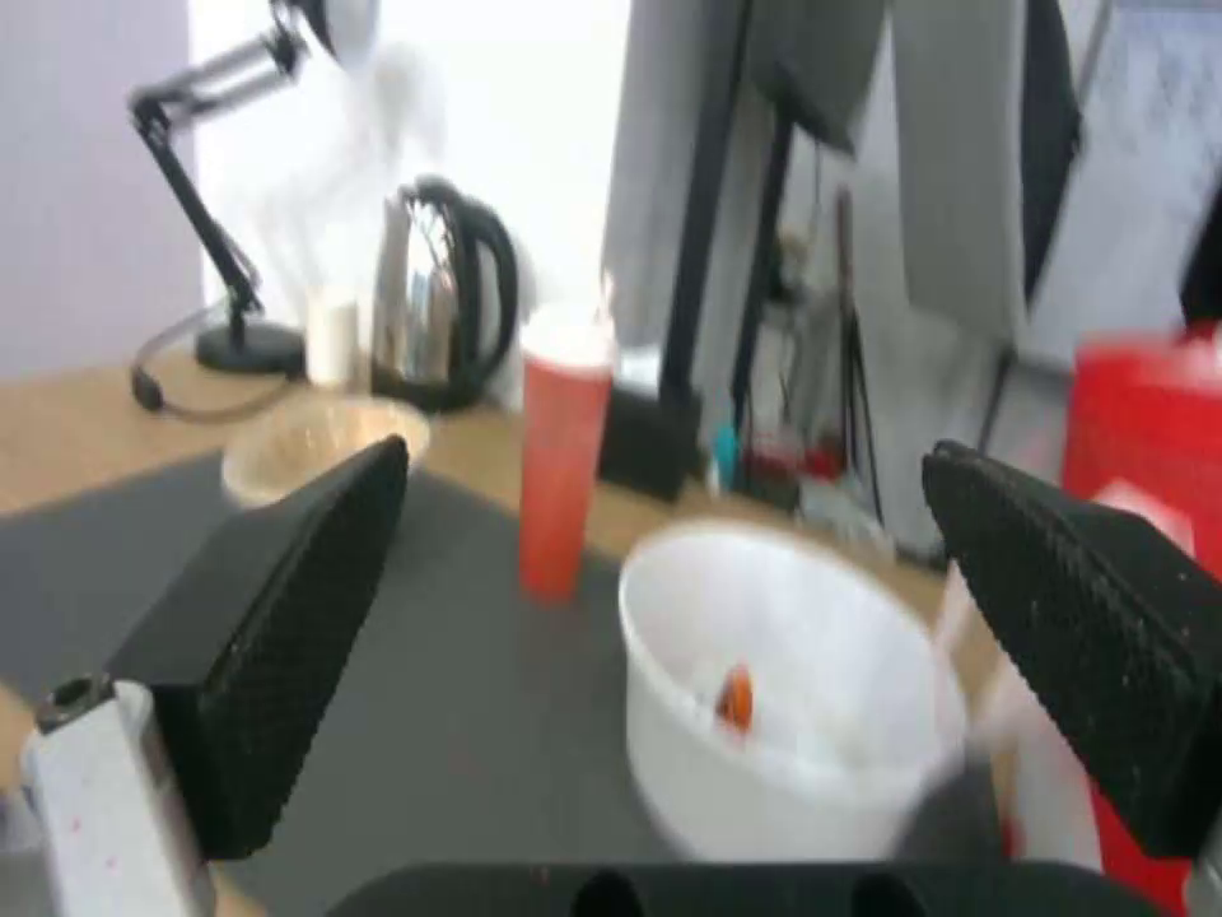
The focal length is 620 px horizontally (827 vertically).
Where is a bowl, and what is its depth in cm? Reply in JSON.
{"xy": [859, 711], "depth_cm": 46.1}
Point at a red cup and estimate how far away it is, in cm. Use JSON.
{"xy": [567, 396], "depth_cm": 50.6}
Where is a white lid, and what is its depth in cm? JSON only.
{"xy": [570, 335], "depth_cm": 51.2}
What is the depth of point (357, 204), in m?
1.023
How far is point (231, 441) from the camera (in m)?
0.708
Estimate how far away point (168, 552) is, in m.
0.523
